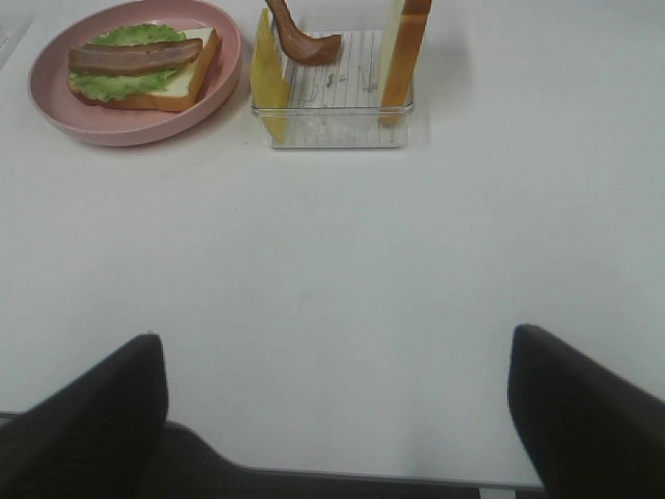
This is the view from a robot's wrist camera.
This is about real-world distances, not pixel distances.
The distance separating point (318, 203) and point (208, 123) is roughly 14.4 centimetres.
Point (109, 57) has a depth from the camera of 50.0 centimetres.
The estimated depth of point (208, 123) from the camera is 48.2 centimetres.
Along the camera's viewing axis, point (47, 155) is 47.3 centimetres out.
